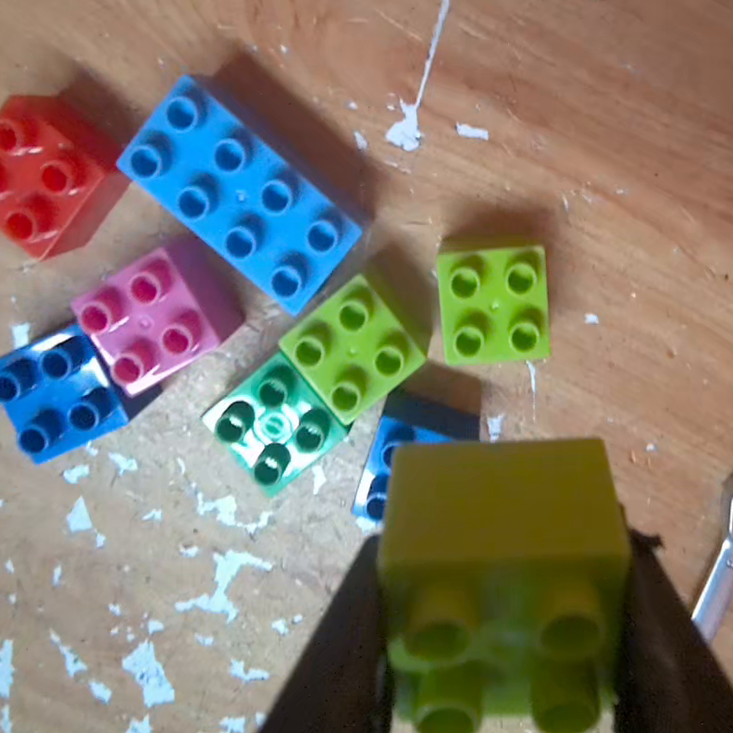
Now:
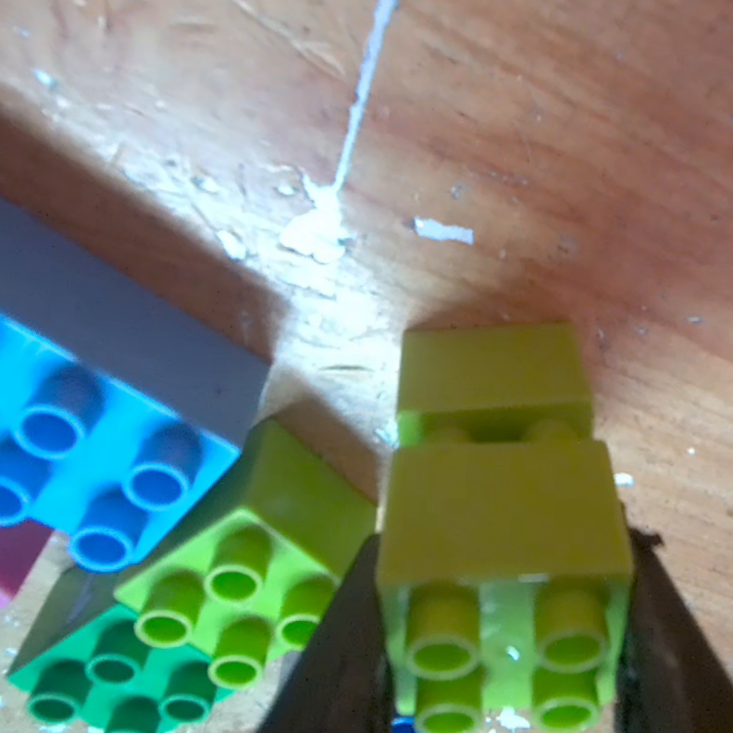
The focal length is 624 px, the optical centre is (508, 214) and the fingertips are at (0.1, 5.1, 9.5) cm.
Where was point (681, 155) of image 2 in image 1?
[597, 85]
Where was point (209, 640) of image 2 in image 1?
[330, 372]
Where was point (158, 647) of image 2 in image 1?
[301, 374]
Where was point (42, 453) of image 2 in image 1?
[267, 213]
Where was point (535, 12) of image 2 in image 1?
[514, 11]
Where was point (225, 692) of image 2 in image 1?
[336, 424]
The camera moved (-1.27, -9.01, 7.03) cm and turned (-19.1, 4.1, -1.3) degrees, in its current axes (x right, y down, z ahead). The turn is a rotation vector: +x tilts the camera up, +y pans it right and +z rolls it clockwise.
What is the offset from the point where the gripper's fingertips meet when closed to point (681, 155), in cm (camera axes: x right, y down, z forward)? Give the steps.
Same point in image 1: (597, 85)
Lens distortion: small
With the camera's turn undone = (597, 85) rotated by (19.1, -4.1, 1.3) degrees = (566, -153)
Disparity in y = -153 - 155 = -308 px
Pixels from centre = -153 - 214 = -367 px
Depth = (focal length * move down - pixels from centre * move ahead) / disparity = (624 * (-9.01) - (-367) * 7.03) / (-308) = (-5622.24 - (-2580.01)) / (-308) = -3042.23 / (-308) = 9.9 cm
Right of the camera = (x - centre x) * depth / focal length = (681 - 508) * 9.9 / 624 = 2.7 cm
Down from the camera = (y - centre y) * depth / focal length = (155 - 214) * 9.9 / 624 = -0.9 cm
From the fingertips = (right, down, depth) - fingertips = (2.7, -0.9, 9.9) - (0.1, 5.1, 9.5) = (2.6, -6.0, 0.4) cm
Between the fingers? no
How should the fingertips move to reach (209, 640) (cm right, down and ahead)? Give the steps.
Same point in image 1: (330, 372)
Lens distortion: small
With the camera's turn undone = (330, 372) rotated by (19.1, -4.1, 1.3) degrees = (285, 157)
Disparity in y = 157 - 640 = -483 px
Pixels from centre = 157 - 214 = -57 px
Depth = (focal length * move down - pixels from centre * move ahead) / disparity = (624 * (-9.01) - (-57) * 7.03) / (-483) = (-5622.24 - (-400.71)) / (-483) = -5221.53 / (-483) = 10.8 cm
Right of the camera ≈ -5.2 cm
Down from the camera ≈ 6.9 cm
From the fingertips = (right, down, depth) - fingertips = (-5.2, 6.9, 10.8) - (0.1, 5.1, 9.5) = (-5.3, 1.8, 1.3) cm
Between the fingers? no
